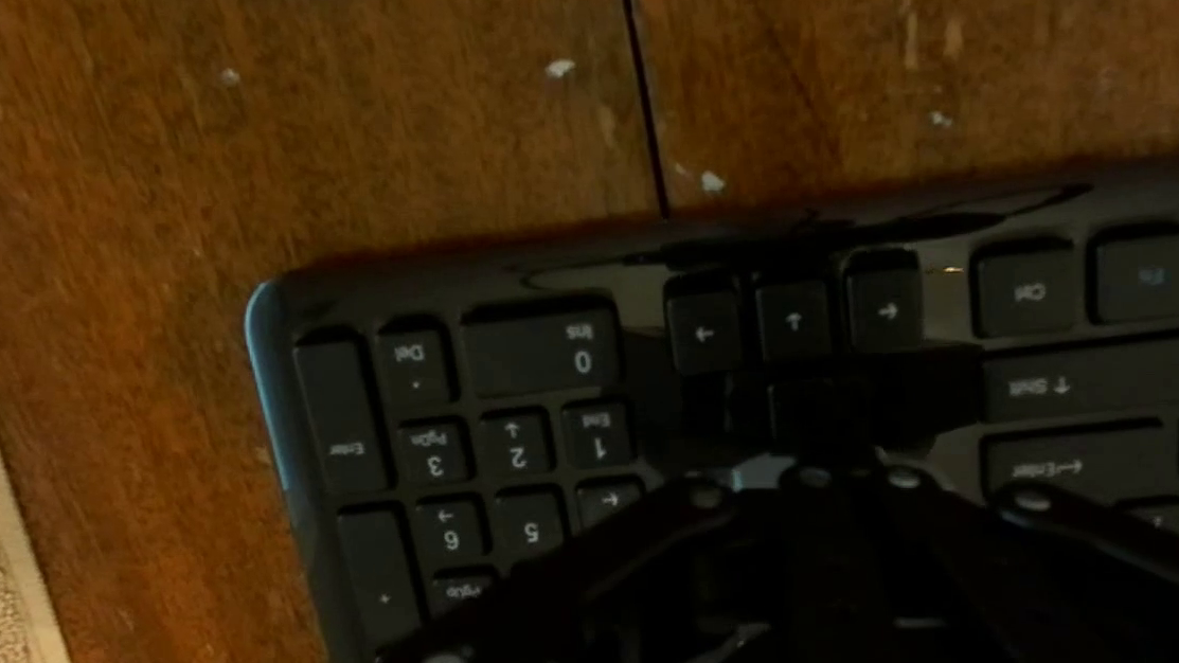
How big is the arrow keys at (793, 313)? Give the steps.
Physical size: about 1.6 cm
Opposite edges: (790, 283), (799, 356)
Apparent size = sqrt((799 - 790)^2 + (356 - 283)^2) = 74 px
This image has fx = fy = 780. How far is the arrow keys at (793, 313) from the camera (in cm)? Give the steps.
Depth = focal length * physical size / apparent size = 780 * 1.6 / 74 = 16.9 cm
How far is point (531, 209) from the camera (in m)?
0.176
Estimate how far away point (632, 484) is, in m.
0.176
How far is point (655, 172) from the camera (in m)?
0.173
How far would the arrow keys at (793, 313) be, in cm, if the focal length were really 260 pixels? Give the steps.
Depth = focal length * physical size / apparent size = 260 * 1.6 / 74 = 5.6 cm
